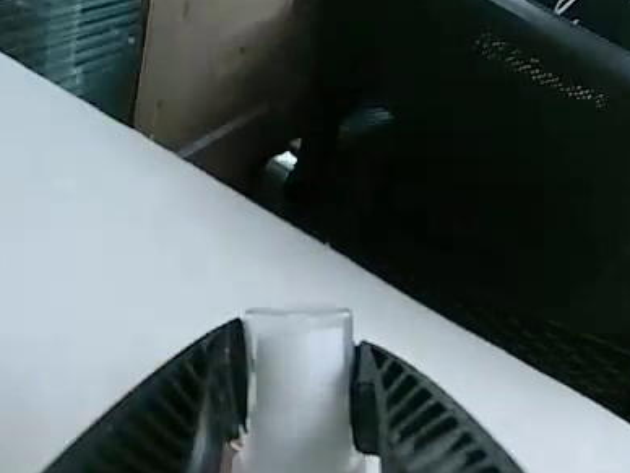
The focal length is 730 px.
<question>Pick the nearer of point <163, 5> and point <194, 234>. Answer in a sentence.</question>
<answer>The nearer to the camera, of point <163, 5> and point <194, 234>, is point <194, 234>.</answer>
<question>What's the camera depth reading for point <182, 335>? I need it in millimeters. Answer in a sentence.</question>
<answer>Relative to the camera, point <182, 335> sits at a depth of 474 millimetres.</answer>
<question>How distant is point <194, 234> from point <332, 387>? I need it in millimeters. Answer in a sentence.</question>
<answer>The 3D distance between point <332, 387> and point <194, 234> comes to 445 millimetres.</answer>
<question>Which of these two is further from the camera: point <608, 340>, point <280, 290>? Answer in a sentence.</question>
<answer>Comparing point <608, 340> with point <280, 290>, the object at greater depth is point <608, 340>.</answer>
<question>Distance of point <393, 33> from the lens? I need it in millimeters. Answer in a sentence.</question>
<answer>The camera is separated from point <393, 33> by 590 millimetres.</answer>
